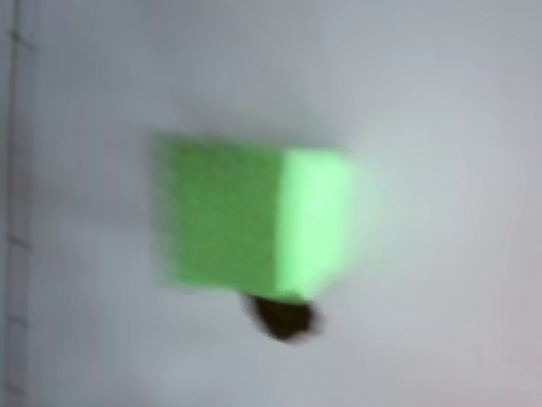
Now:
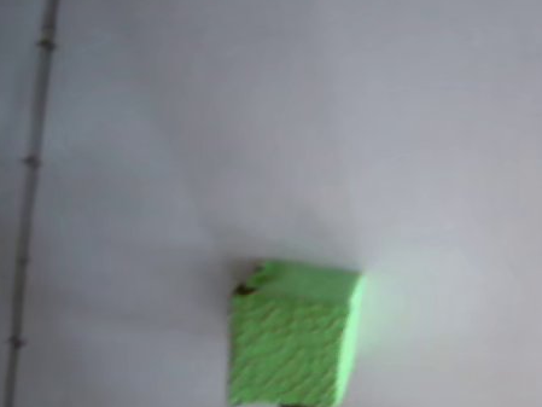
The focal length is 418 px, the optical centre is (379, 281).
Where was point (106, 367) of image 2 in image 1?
[102, 274]
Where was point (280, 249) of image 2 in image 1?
[254, 140]
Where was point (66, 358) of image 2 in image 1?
[69, 263]
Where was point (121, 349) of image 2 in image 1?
[113, 255]
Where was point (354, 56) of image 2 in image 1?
out of view
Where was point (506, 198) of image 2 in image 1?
[510, 59]
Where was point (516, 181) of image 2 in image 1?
[522, 34]
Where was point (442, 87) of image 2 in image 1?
out of view
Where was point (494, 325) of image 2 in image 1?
[495, 233]
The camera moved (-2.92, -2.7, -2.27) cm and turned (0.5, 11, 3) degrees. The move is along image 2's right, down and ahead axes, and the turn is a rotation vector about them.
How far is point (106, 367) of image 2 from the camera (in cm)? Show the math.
Match in image 1: (102, 274)
Lens distortion: small
Corrected for the turn = (102, 274) rotated by (-0.5, -11, -3) degrees = (-32, 296)
Parallax in x = -32 − 106 = -138 px
Pixels from centre = -32 − 379 = -411 px
Depth = (focal length × move right − pixels from centre × move ahead) ÷ parallax = (418 × (-2.92) − (-411) × (-2.27)) ÷ (-138) = (-1220.56 − 932.97) ÷ (-138) = -2153.53 ÷ (-138) = 15.6 cm
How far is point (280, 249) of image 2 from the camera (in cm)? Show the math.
Match in image 1: (254, 140)
Lens distortion: small
Corrected for the turn = (254, 140) rotated by (-0.5, -11, -3) degrees = (153, 142)
Parallax in x = 153 − 280 = -127 px
Pixels from centre = 153 − 379 = -226 px
Depth = (focal length × move right − pixels from centre × move ahead) ÷ parallax = (418 × (-2.92) − (-226) × (-2.27)) ÷ (-127) = (-1220.56 − 513.02) ÷ (-127) = -1733.58 ÷ (-127) = 13.7 cm
